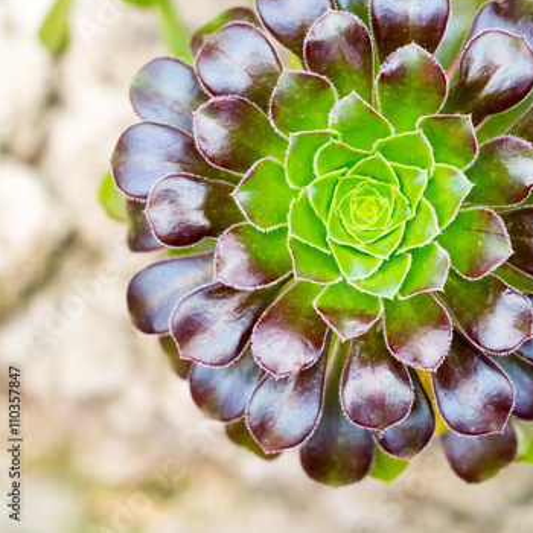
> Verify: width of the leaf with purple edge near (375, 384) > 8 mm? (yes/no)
Yes.
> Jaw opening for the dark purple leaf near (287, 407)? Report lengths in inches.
Looks like 0.8 in.
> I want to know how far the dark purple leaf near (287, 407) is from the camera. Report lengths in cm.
It's about 36.2 cm away.
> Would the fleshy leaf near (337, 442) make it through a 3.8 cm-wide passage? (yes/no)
Yes.
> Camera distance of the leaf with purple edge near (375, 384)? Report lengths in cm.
Somewhere near 35.5 cm.
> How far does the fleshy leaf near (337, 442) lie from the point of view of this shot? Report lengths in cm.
It's 38.4 cm away.
